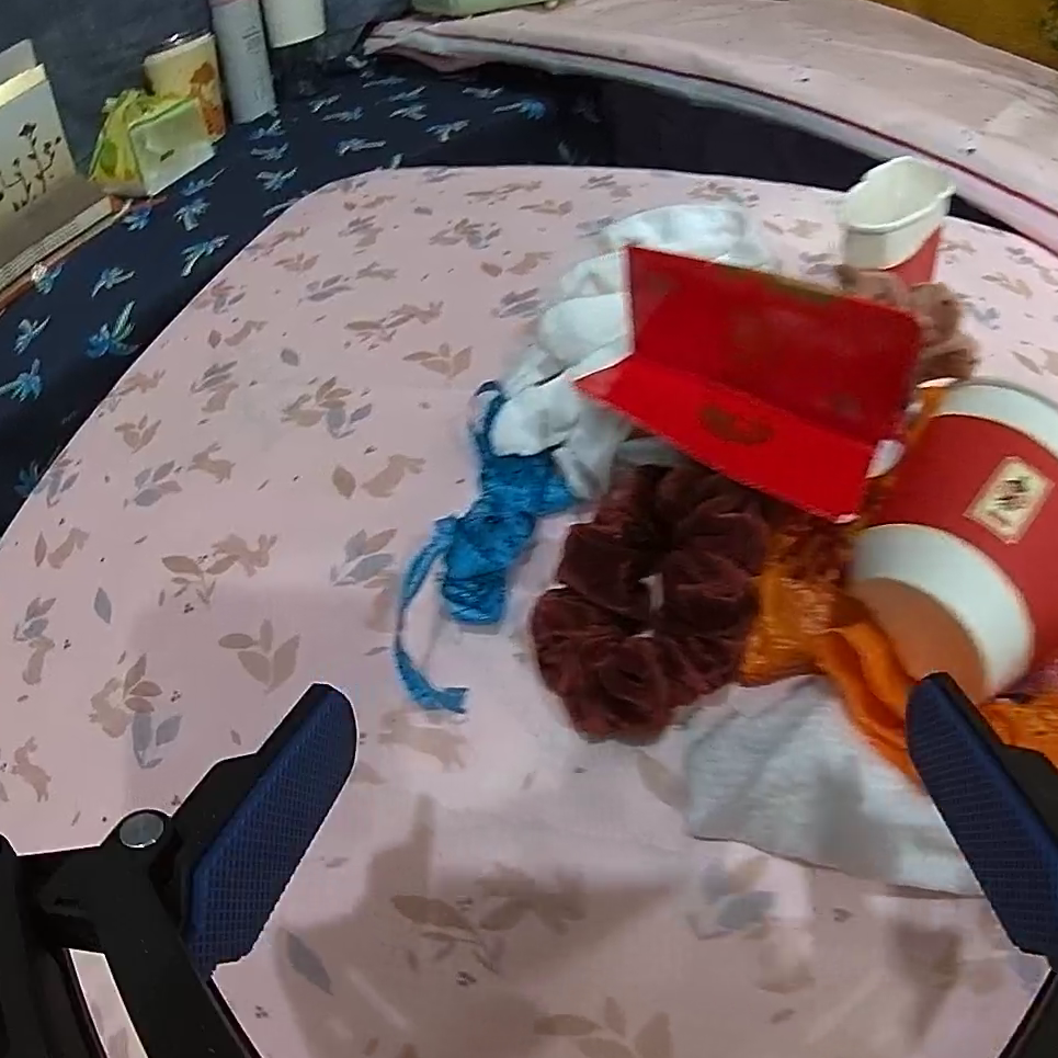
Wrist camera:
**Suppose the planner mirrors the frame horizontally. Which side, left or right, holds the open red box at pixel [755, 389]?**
left

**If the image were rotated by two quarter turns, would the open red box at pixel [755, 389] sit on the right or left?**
left

